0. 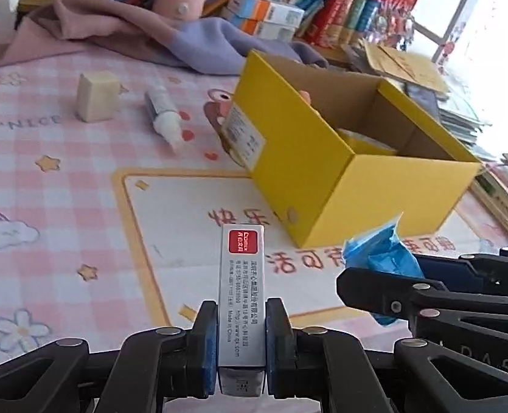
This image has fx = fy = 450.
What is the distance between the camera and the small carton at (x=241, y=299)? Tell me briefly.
Roughly 13.0 centimeters.

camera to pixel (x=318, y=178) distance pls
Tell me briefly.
42.9 centimeters or so.

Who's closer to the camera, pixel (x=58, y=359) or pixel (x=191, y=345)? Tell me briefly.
Pixel (x=58, y=359) is closer.

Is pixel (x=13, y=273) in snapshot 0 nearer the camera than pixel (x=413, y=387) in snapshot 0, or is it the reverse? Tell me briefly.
Pixel (x=413, y=387) in snapshot 0 is the nearer one.

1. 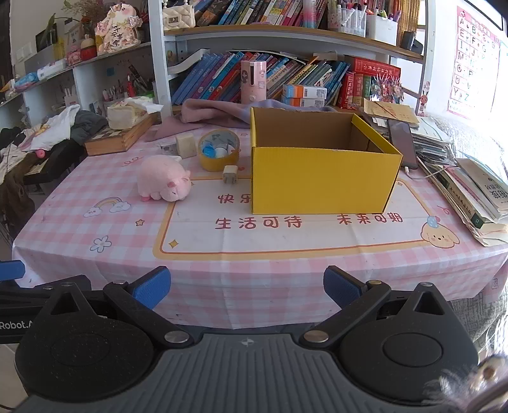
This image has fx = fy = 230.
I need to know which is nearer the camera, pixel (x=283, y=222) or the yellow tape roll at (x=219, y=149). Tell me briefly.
pixel (x=283, y=222)

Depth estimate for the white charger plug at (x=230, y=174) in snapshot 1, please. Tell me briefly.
It's 44.4 centimeters away.

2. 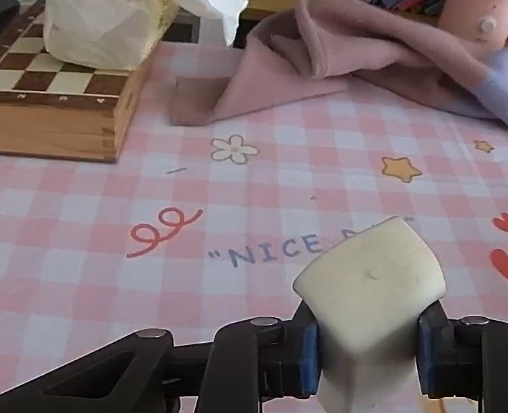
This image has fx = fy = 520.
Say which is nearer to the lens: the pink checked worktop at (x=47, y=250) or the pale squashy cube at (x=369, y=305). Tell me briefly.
The pale squashy cube is in front.

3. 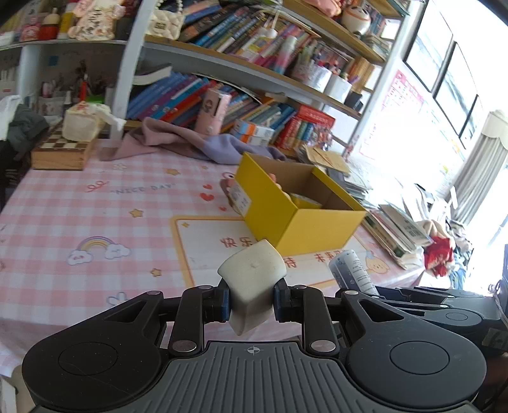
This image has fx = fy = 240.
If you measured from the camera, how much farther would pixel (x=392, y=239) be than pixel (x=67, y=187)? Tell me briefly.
It's 28.5 centimeters deeper.

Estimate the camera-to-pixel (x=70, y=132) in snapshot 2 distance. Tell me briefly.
It's roughly 37.6 centimeters from the lens.

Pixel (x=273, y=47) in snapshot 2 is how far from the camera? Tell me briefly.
It's roughly 48.7 centimeters from the lens.

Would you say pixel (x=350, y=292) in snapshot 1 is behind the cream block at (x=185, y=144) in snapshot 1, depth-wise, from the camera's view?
No.

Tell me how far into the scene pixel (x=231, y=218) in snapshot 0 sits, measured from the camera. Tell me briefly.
Estimated at 45.7 centimeters.

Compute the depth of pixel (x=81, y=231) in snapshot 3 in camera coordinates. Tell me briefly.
Around 31.9 centimeters.

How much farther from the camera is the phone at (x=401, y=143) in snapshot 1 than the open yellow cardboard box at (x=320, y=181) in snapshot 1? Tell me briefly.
It's 18.2 centimeters deeper.

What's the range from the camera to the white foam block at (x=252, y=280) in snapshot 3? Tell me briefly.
Its depth is about 12.0 centimeters.

